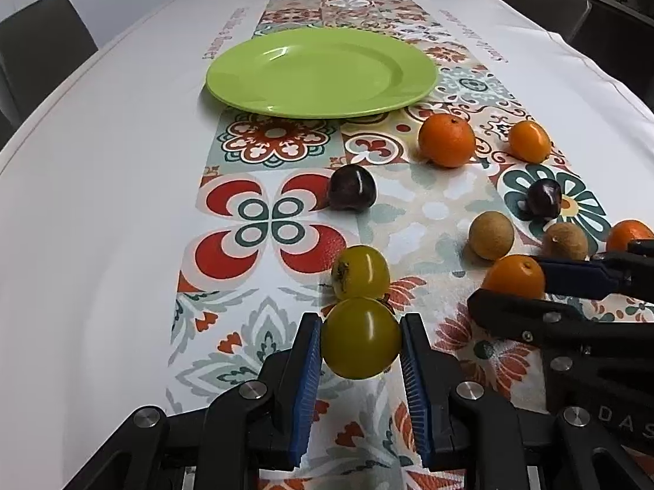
Q1. will need to grip the yellow-green fruit at (x=359, y=342), how wide is it
A1. 0.026 meters.

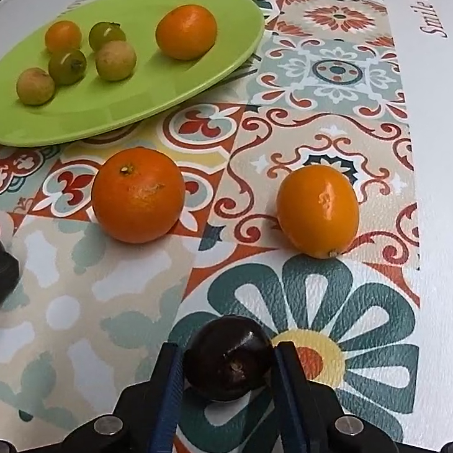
Q2. will need to grip the orange at (x=136, y=190), how wide is it
A2. 0.038 meters.

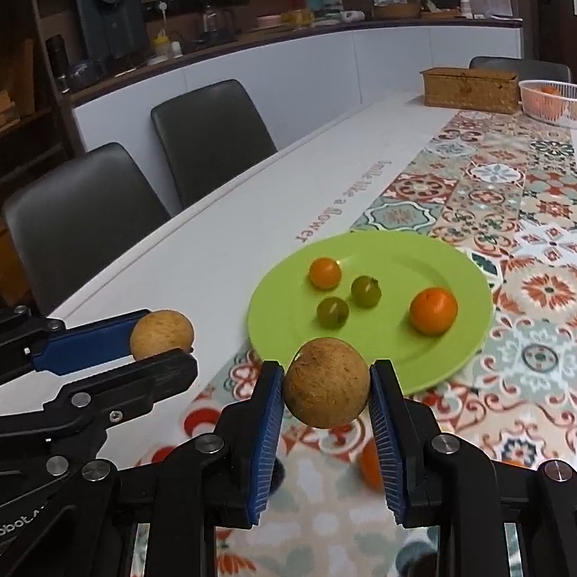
Q3. will need to grip the small orange fruit at (x=436, y=306), how wide is it
A3. 0.040 meters.

